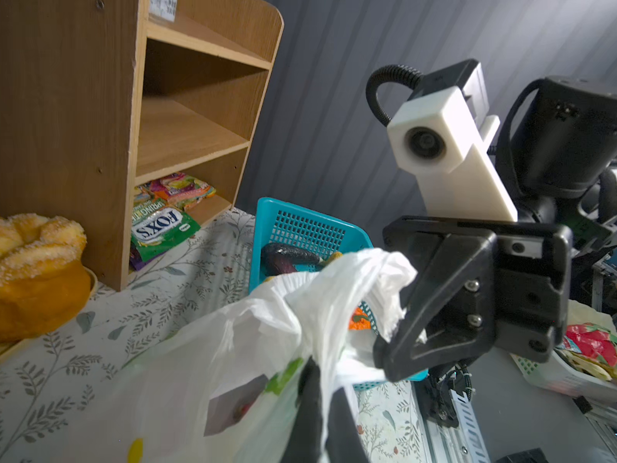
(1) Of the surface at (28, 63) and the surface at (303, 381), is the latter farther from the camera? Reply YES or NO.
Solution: NO.
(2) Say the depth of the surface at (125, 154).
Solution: 11.5 inches.
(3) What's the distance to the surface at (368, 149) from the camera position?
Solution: 25.0 inches.
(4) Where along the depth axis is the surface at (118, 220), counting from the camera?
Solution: 13.1 inches.
